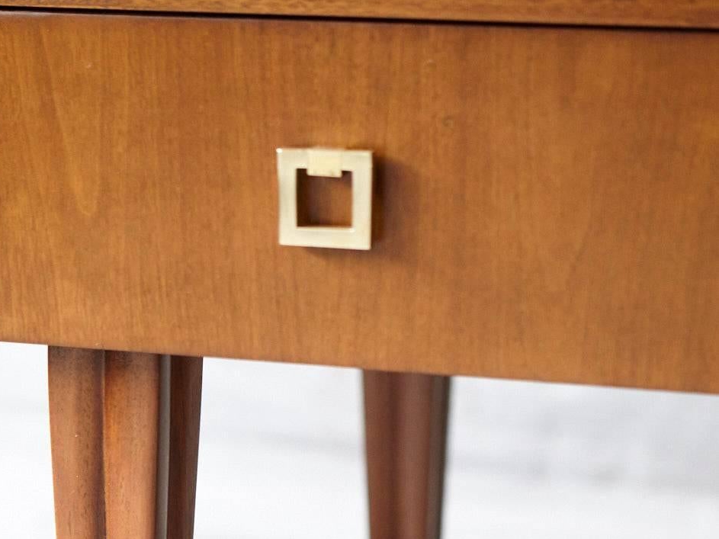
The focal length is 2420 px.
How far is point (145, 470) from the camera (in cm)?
81.7
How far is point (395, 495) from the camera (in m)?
1.107
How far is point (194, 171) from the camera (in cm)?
74.7
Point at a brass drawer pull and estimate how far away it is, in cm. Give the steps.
Position in the image: (325, 168)
Edges: (308, 148), (344, 248)
Apparent span = √((344 - 308)² + (248 - 148)²) = 106 px
Actual span ≈ 3.2 cm
Distance from the camera = focal length · actual span / apparent span = 2420 · 3.2 / 106 = 73.1 cm
